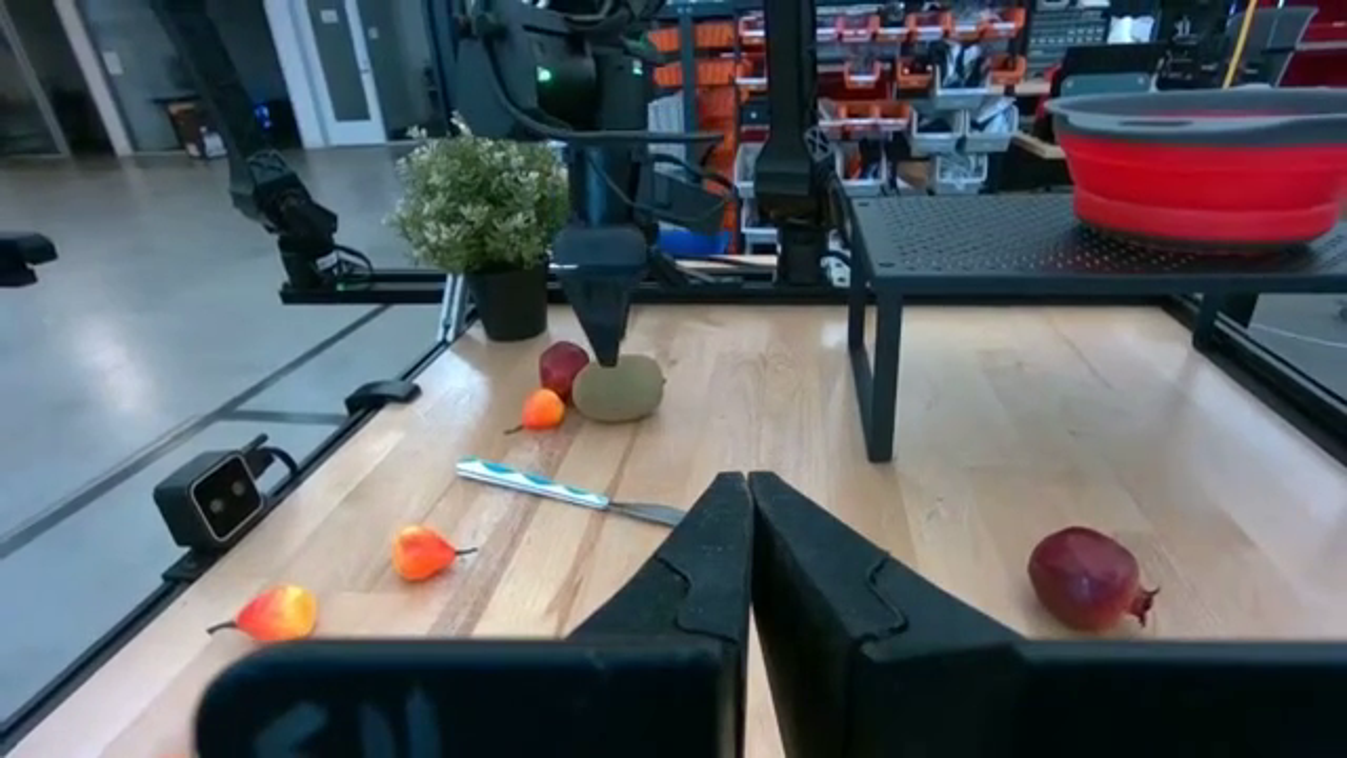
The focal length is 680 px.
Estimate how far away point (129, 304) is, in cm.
368.8
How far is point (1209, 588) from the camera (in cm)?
35.3
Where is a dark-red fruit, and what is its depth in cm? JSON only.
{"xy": [1082, 567], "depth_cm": 32.1}
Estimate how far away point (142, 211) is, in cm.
533.1
